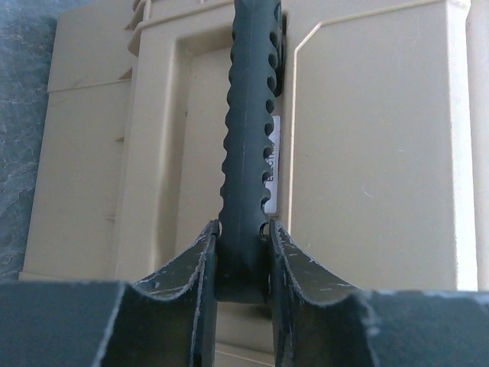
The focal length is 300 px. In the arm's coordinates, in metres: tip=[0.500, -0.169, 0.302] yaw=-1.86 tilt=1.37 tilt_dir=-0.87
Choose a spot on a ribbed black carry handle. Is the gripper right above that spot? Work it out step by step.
Ribbed black carry handle: at (243, 267)
Spot straight below the gripper: (245, 223)
Error right in the image ≈ -0.037 m
Error up in the image ≈ -0.014 m
Image right, in the arm's axes = (cos(yaw), sin(yaw)) = (cos(-1.86), sin(-1.86)) = (-0.285, -0.958)
Image up, in the arm's axes = (-sin(yaw), cos(yaw)) = (0.958, -0.285)
Move = error right × image right + error up × image up = -0.037 × (-0.285, -0.958) + (-0.014) × (0.958, -0.285) = (-0.003, 0.039) m
New position = tip + move = (0.500, -0.169) + (-0.003, 0.039) = (0.497, -0.130) m
Length of the move = √((-0.003)² + 0.039²) = 0.039 m
Lined up (within 0.02 m)? 0.039 ≥ 0.02, so no
